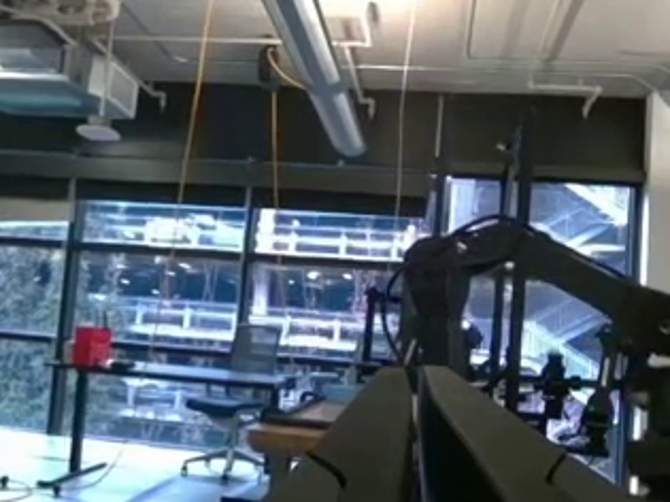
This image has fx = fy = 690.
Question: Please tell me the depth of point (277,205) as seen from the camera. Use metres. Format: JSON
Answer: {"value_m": 4.929}

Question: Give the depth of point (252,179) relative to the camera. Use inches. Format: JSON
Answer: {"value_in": 196.8}

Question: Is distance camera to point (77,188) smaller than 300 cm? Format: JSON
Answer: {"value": false}

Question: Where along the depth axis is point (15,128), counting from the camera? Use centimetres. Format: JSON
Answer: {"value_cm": 544.8}

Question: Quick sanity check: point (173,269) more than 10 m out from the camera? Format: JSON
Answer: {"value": false}

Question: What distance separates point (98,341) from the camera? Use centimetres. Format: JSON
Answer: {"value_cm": 469.7}

